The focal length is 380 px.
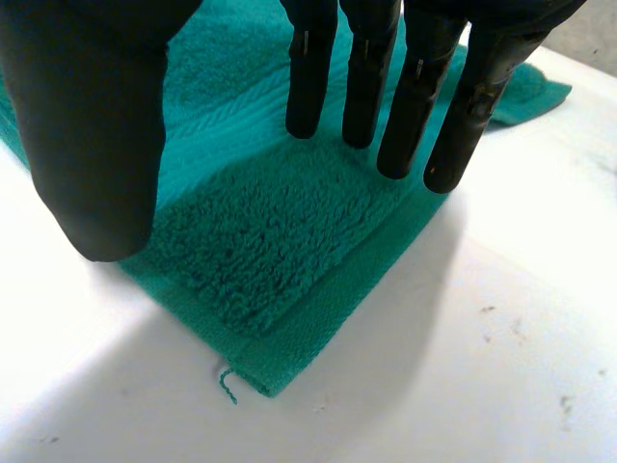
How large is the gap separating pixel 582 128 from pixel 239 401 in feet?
1.116

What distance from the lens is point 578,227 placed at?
19.1 centimetres

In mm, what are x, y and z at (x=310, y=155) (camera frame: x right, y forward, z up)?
(2, 164, 31)

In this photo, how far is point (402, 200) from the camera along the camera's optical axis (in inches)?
6.38

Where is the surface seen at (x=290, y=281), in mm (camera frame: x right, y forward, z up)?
(-5, 120, -17)

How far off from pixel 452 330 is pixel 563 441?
0.131 feet

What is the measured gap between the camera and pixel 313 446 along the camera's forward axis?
0.089 m

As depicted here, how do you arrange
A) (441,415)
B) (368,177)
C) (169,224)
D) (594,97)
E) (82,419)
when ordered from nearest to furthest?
1. (82,419)
2. (441,415)
3. (169,224)
4. (368,177)
5. (594,97)

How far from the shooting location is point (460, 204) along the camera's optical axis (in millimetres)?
177

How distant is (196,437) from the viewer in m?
0.084

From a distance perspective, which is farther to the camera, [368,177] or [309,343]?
[368,177]

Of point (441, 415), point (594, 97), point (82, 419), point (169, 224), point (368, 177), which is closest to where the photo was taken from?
point (82, 419)

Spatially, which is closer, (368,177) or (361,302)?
(361,302)

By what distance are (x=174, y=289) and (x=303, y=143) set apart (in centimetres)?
9.0

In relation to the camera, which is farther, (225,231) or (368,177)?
(368,177)

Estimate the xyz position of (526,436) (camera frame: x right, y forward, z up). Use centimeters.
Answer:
(6.1, 10.3, -5.7)

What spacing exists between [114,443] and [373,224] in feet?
0.346

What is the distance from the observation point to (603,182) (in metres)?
0.237

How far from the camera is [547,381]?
11.8cm

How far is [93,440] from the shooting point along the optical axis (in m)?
0.079

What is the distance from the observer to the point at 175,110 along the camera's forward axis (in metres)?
0.165

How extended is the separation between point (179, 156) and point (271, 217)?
41 mm

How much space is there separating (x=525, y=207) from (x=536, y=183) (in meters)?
0.033
